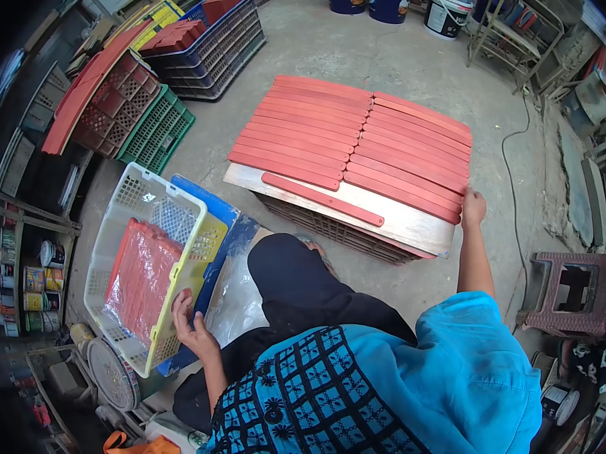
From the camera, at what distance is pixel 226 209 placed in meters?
0.607

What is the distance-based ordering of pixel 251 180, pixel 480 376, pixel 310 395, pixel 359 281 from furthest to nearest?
pixel 359 281 > pixel 251 180 > pixel 310 395 > pixel 480 376

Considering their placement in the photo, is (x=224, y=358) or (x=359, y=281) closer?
(x=224, y=358)

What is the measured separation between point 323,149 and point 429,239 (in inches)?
13.28

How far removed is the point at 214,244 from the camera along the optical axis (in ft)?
1.874

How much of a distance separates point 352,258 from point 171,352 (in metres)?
0.687

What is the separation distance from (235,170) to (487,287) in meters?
0.630

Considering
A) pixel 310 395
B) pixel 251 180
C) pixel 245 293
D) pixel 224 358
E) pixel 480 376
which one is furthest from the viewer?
pixel 245 293

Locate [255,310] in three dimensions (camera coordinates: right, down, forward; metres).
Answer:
(-0.154, 0.264, 0.693)

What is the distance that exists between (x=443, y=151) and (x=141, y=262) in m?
0.853

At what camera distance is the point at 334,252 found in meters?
0.843

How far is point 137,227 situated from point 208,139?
634 millimetres

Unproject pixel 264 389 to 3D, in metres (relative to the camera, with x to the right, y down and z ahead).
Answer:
(-0.047, 0.184, 0.215)

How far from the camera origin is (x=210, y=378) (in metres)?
0.333

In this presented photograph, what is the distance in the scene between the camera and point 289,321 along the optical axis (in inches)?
16.11

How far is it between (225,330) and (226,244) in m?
0.275

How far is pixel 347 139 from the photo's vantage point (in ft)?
1.799

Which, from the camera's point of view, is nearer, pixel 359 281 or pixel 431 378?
pixel 431 378

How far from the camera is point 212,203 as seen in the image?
2.014 feet

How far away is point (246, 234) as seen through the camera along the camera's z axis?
0.687 metres

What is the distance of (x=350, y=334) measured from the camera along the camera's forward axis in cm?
23.8

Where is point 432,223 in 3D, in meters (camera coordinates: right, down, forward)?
(0.311, -0.010, 0.497)
